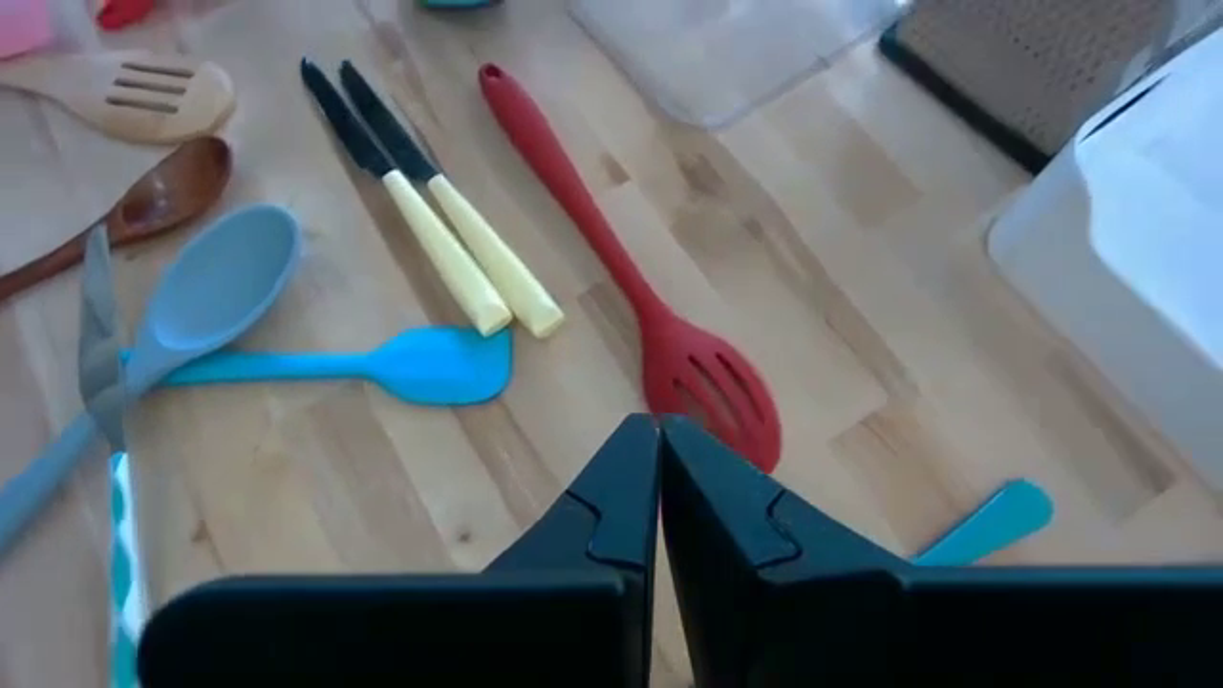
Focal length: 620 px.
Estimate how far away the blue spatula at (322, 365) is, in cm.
29.8
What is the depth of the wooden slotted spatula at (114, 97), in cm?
33.9
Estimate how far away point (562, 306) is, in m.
0.32
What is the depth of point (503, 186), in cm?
34.0
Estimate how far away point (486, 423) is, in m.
0.30
